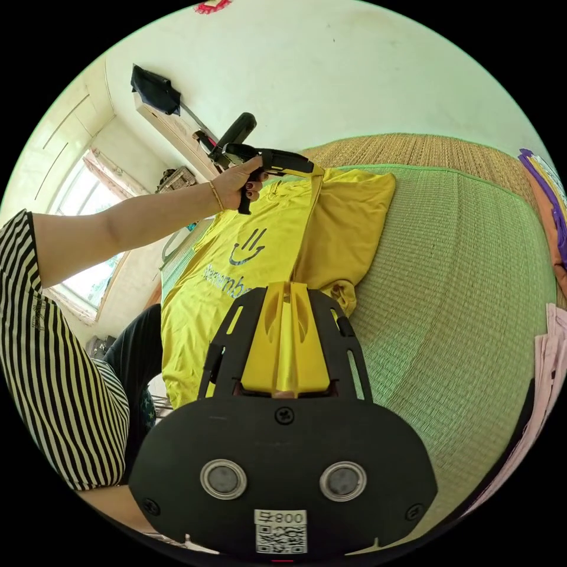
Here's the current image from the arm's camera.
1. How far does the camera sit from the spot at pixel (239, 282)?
0.373 m.
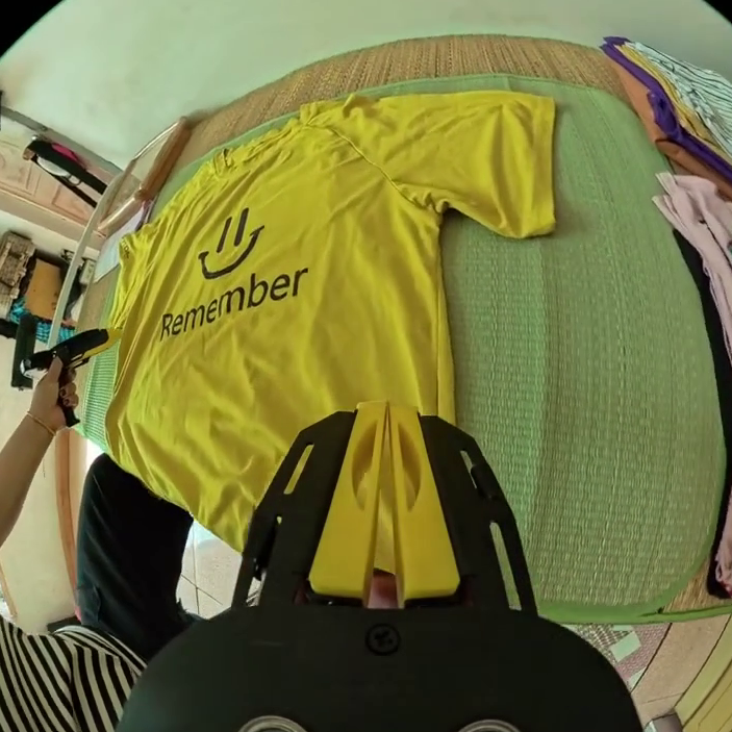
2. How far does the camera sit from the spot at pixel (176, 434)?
0.382 m.
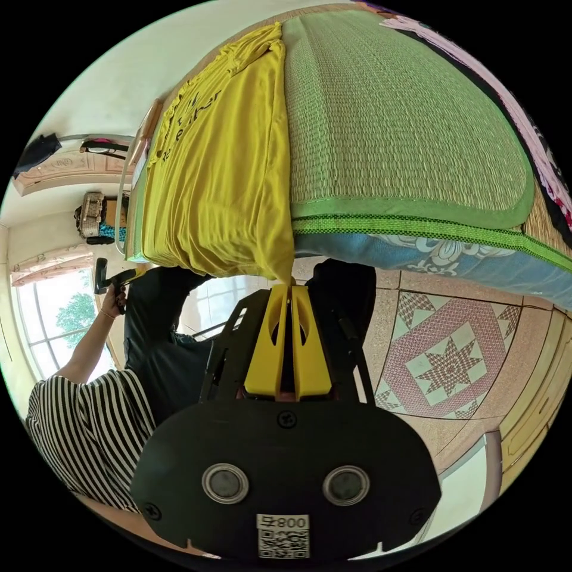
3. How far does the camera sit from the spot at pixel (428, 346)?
0.546 m.
